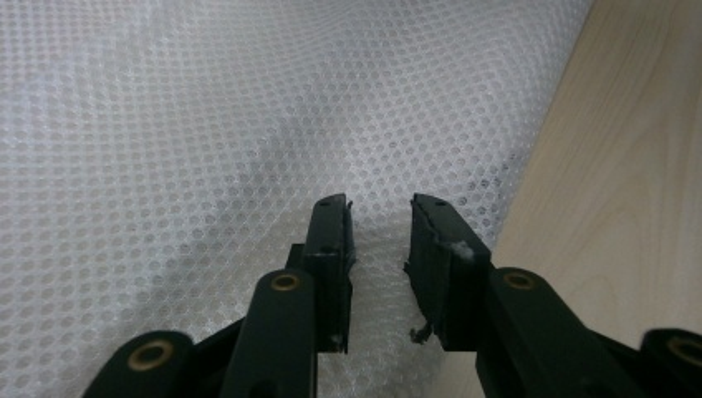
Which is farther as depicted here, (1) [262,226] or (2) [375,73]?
(2) [375,73]

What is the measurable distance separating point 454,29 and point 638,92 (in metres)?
0.087

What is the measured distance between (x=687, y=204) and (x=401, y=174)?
11.3 centimetres

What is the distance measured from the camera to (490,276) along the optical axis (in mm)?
69

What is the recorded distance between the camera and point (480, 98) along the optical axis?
149 millimetres

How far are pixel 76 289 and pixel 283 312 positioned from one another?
96mm

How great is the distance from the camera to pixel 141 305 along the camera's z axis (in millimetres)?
116

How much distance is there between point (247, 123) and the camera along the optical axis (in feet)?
0.479

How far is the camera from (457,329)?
0.245 ft

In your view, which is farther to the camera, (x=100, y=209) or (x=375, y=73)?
(x=375, y=73)

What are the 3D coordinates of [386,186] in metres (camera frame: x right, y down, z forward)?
(0.013, -0.005, 0.137)

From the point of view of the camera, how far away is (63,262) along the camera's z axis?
120 millimetres

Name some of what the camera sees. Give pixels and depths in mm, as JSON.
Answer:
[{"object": "cloth", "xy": [206, 125], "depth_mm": 145}]

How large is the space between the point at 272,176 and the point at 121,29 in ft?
0.328

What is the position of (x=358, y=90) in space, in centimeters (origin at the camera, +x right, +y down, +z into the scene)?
(0.3, -4.7, 15.6)

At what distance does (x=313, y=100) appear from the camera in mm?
153

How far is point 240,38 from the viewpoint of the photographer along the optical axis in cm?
16.3

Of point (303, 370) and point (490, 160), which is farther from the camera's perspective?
point (490, 160)
